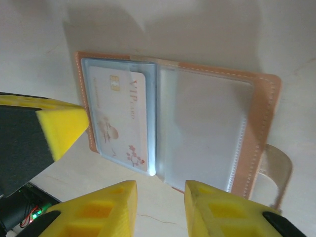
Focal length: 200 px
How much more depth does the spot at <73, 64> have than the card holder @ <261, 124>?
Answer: 6.8 centimeters
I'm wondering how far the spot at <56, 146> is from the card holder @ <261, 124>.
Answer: 12.8 centimeters
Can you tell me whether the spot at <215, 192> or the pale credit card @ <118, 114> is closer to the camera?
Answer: the spot at <215, 192>
